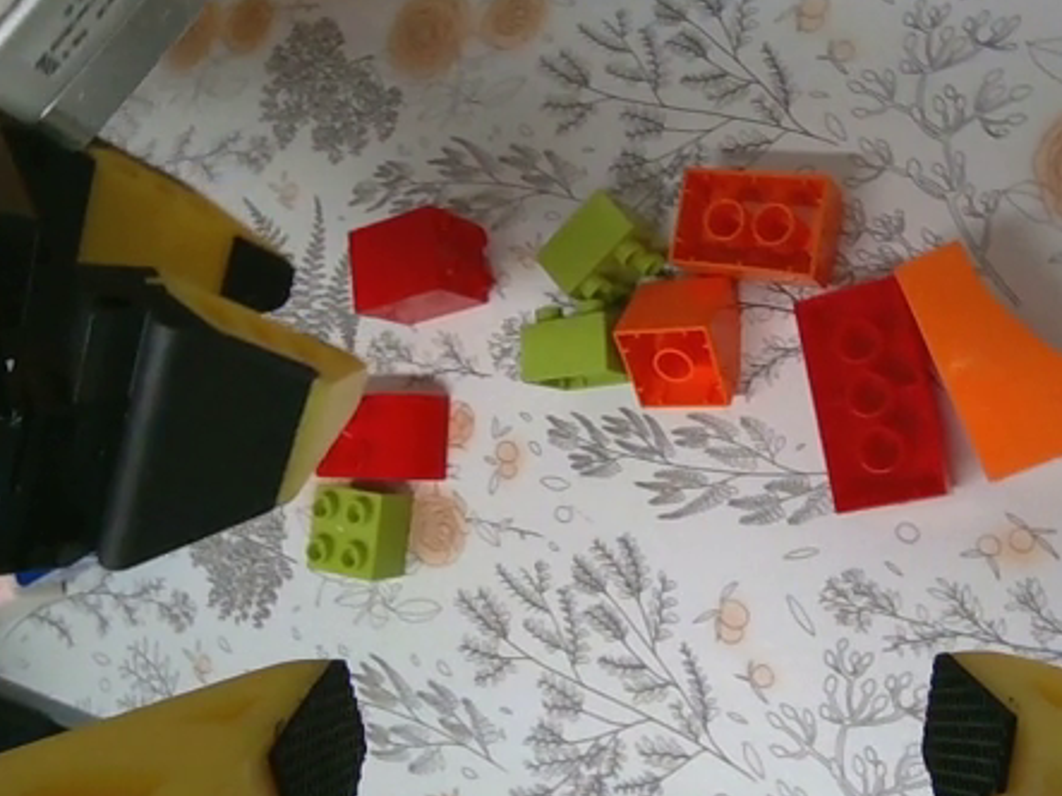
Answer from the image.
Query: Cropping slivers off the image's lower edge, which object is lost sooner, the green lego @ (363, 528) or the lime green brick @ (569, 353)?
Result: the green lego
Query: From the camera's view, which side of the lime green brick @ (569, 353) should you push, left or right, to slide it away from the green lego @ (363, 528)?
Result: left
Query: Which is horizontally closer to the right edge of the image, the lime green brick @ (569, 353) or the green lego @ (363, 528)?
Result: the lime green brick
